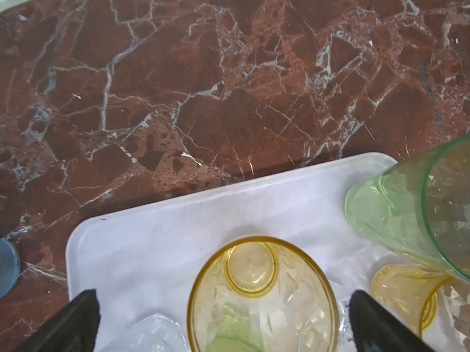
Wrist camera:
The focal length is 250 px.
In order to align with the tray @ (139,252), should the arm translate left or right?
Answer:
left
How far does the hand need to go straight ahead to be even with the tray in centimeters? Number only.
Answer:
14.7
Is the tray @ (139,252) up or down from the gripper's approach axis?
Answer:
down
